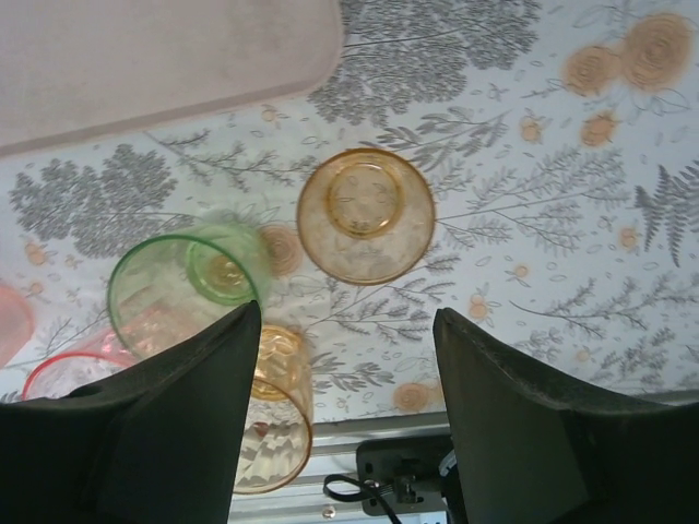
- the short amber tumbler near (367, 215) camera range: 302 millimetres.
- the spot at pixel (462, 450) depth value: 114 millimetres.
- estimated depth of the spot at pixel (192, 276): 313 millimetres.
